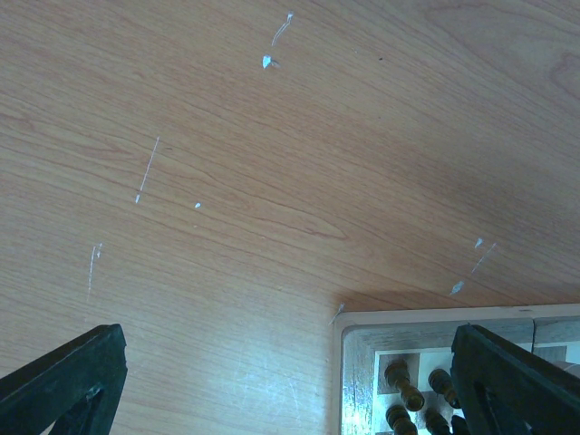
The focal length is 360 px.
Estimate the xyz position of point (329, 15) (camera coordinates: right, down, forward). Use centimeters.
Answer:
(2.9, -13.6, 23.6)

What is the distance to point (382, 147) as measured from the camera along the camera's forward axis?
25.2cm

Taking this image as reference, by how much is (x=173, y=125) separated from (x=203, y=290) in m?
0.115

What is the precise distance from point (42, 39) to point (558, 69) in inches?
13.97

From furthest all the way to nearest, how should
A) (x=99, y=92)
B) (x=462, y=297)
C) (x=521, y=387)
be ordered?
(x=462, y=297) > (x=99, y=92) > (x=521, y=387)

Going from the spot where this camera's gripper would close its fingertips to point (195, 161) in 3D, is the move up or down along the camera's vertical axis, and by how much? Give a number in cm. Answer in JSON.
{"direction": "up", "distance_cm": 7.3}

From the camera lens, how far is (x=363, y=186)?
0.833ft

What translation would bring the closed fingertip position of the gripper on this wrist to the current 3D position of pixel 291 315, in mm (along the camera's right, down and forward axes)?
(3, 37, 166)

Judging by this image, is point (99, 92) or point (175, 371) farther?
point (175, 371)

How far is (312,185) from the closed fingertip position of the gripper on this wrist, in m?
0.166

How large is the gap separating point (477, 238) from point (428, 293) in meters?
0.056

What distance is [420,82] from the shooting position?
0.815 ft

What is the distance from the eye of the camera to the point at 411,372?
251 mm

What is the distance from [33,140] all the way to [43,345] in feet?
0.460

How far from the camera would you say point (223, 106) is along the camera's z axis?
9.29 inches

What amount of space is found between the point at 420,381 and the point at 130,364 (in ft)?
0.684

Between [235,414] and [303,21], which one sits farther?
[235,414]

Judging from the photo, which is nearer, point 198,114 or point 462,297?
point 198,114

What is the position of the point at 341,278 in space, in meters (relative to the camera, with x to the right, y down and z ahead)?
(0.040, 0.044, 0.262)

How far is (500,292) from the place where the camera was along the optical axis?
278 mm

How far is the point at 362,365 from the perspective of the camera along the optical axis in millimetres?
246

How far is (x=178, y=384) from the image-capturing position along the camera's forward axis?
0.848 ft

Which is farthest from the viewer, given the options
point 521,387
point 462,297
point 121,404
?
point 462,297

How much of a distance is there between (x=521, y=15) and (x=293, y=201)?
0.210m

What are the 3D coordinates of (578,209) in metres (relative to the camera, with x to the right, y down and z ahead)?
(0.230, -0.008, 0.275)

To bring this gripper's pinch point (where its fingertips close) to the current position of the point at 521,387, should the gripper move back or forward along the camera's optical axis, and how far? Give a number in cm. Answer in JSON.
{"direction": "back", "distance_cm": 2.7}

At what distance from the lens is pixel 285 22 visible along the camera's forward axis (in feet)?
0.764
